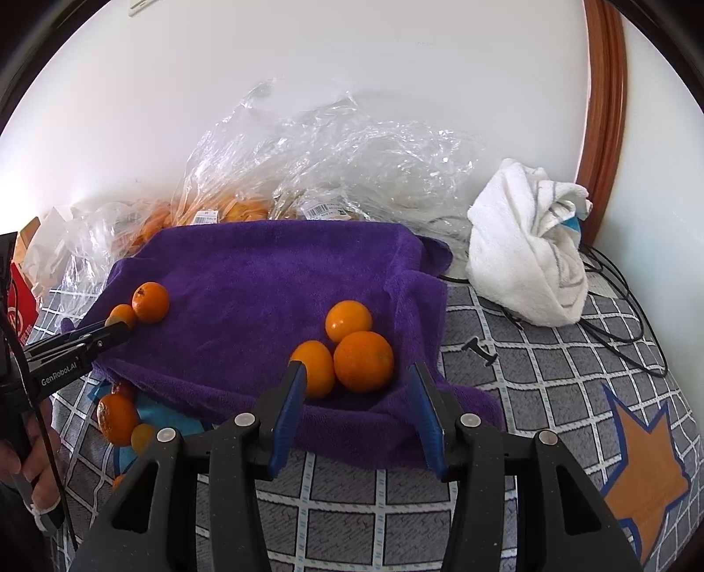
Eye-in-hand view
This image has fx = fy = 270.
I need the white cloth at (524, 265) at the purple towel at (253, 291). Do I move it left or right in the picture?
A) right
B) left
B)
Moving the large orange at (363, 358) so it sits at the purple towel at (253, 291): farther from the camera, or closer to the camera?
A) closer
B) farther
B)
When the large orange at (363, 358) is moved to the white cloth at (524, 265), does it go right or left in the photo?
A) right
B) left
A)
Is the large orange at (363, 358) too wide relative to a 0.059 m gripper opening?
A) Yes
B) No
B)
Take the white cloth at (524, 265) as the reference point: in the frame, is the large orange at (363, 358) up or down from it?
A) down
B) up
A)
